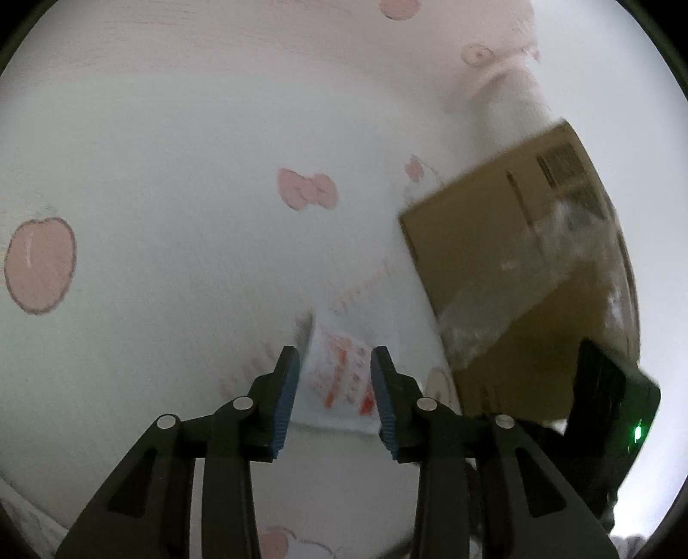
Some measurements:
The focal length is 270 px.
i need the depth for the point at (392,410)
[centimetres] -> 7.8cm
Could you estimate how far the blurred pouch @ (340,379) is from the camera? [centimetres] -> 16.2cm
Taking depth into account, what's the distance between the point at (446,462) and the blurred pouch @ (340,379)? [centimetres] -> 11.4cm
